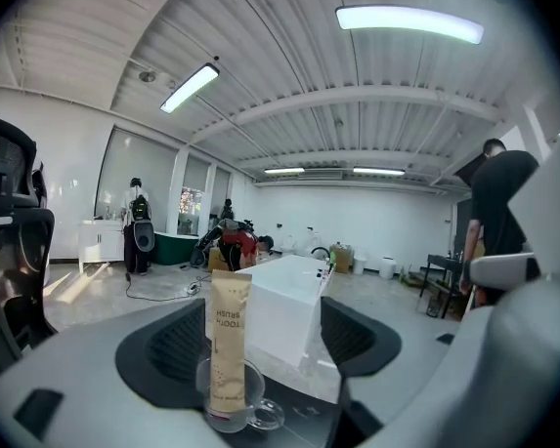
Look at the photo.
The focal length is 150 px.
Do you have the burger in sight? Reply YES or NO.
NO

Is the tan toothbrush packet at (231, 340) in front of point (330, 213), as seen from the camera? Reply YES or NO.
YES

